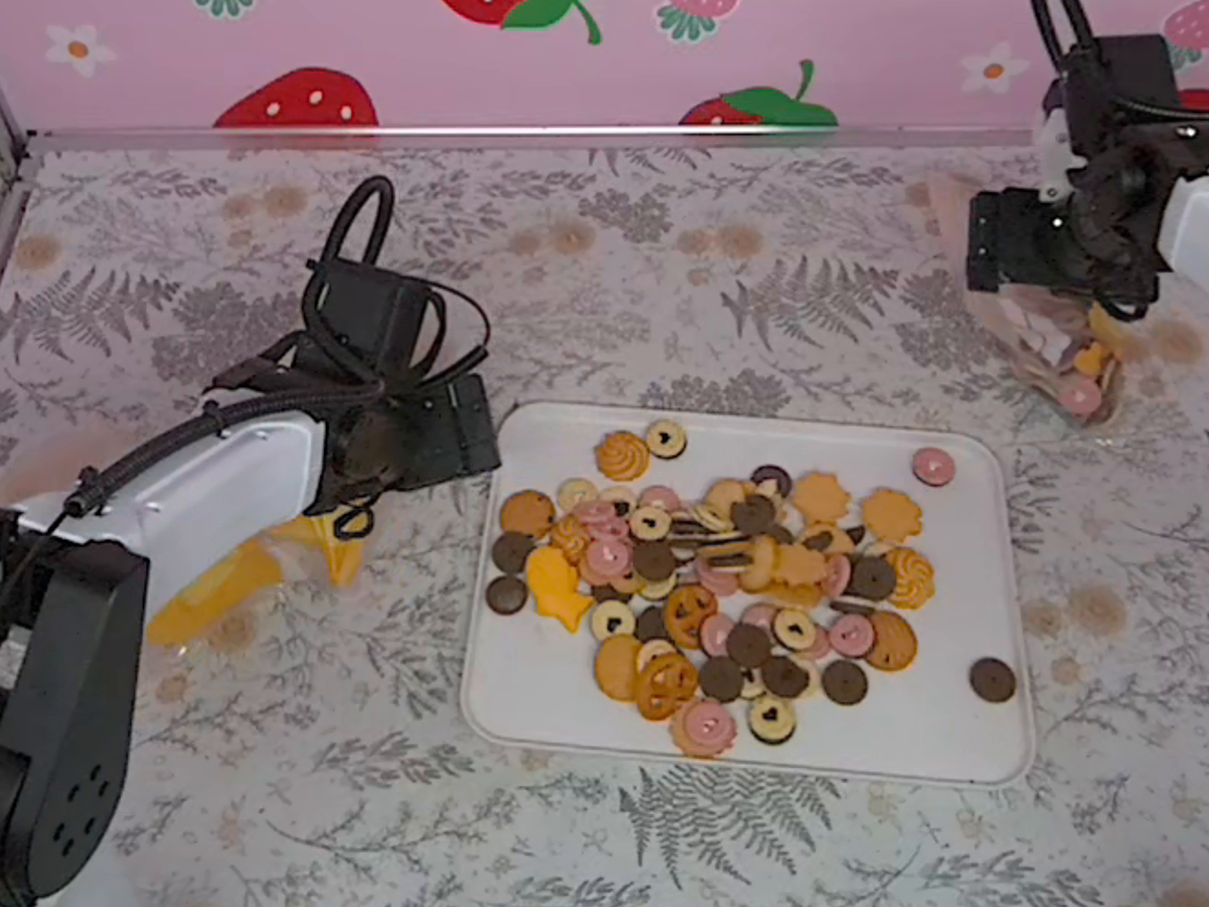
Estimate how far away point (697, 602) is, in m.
0.938
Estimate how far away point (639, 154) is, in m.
1.238
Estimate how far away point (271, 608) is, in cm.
95.1
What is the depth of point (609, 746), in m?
0.881
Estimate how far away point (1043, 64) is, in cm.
122.3
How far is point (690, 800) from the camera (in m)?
0.866
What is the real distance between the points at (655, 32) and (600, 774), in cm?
63.4
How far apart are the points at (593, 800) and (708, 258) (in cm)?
47.0
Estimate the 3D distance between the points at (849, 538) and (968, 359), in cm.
20.8
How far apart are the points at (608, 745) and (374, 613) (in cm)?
19.0
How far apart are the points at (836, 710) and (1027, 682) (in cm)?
13.0
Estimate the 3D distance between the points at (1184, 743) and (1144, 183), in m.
0.415
